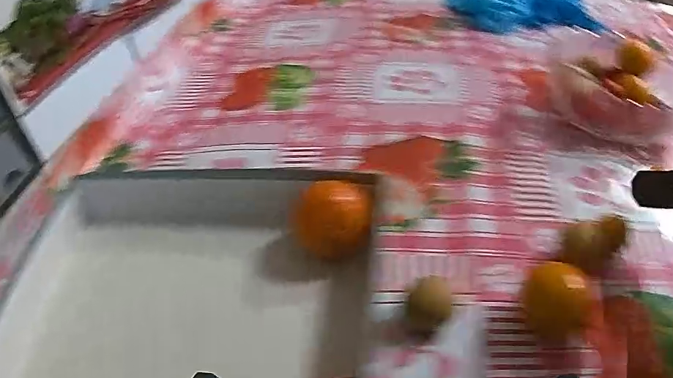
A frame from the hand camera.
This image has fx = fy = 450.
Q: How wide do my fingers need to spread to hold the small orange located at x=329, y=221?
A: Roughly 3.8 cm
Q: From the camera, how far is the white tray?
A: Roughly 23.4 cm
